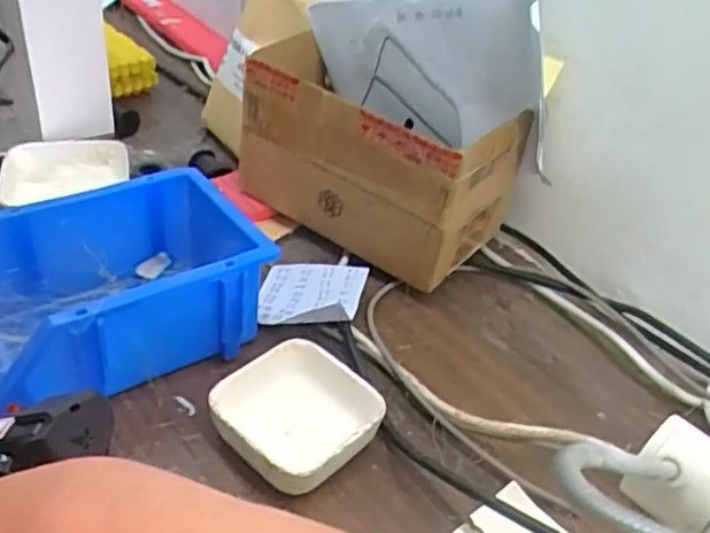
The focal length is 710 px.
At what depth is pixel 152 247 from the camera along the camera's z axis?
0.520 m

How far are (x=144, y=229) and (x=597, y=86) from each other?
357mm

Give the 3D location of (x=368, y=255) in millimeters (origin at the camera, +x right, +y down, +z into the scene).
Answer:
(10, -8, 554)

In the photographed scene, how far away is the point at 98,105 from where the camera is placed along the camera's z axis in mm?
1133

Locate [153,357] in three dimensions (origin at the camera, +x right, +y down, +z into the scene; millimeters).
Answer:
(-124, 56, 436)

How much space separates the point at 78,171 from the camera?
63.5 cm

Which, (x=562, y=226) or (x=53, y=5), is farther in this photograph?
(x=53, y=5)

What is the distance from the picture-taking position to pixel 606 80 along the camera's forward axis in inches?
21.46

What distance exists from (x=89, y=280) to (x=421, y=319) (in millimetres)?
238

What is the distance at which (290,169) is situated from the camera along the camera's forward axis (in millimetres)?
560

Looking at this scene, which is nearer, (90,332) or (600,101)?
(90,332)

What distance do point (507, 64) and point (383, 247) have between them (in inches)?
6.45

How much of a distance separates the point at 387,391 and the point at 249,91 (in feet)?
0.857

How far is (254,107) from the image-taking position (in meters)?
0.570

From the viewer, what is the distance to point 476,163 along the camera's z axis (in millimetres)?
492

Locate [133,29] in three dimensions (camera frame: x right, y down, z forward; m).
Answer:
(-0.285, -0.306, 0.918)

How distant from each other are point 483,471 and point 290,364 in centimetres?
13.5

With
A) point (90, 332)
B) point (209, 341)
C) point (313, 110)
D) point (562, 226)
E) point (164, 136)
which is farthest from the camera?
point (164, 136)

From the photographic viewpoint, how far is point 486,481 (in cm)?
42.6

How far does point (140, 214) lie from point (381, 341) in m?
0.194

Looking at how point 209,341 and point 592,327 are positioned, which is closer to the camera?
point 209,341

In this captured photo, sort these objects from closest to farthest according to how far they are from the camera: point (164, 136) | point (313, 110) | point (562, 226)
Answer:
point (313, 110) → point (562, 226) → point (164, 136)

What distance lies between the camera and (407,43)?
0.545 m
